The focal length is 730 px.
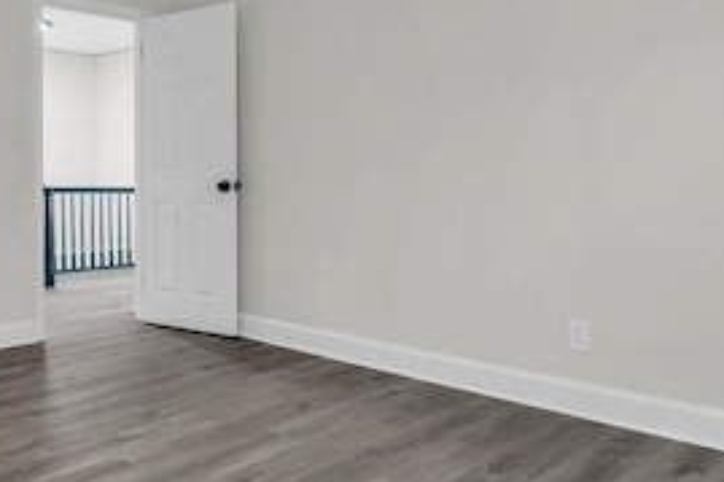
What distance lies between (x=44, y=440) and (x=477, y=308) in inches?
83.3

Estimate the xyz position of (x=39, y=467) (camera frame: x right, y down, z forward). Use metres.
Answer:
(-1.20, 0.83, 2.59)

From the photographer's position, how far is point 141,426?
121 inches

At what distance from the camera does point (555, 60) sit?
349cm

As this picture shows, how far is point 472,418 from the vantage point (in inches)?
135

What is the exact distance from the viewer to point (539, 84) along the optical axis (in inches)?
140

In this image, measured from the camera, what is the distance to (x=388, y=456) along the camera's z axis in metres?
2.94

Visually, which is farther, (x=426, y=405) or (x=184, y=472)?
(x=426, y=405)

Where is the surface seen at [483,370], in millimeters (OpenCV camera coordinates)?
(542, 609, 3793)

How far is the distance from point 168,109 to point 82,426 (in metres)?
2.55

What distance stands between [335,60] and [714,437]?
2560mm

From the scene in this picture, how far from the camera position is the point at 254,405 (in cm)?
344

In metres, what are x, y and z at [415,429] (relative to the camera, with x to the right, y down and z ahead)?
(0.19, 0.78, 3.25)

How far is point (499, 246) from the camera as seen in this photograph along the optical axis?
3723 mm

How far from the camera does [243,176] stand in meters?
4.75

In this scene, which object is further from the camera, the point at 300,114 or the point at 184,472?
the point at 300,114

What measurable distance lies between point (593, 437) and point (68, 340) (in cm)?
306

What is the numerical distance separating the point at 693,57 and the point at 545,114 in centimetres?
63

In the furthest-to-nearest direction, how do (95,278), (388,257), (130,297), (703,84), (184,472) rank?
1. (95,278)
2. (130,297)
3. (388,257)
4. (703,84)
5. (184,472)

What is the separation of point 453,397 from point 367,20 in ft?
6.73

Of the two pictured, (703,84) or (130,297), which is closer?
(703,84)

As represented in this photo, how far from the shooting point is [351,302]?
430 centimetres

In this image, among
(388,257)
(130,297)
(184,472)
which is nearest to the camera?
(184,472)
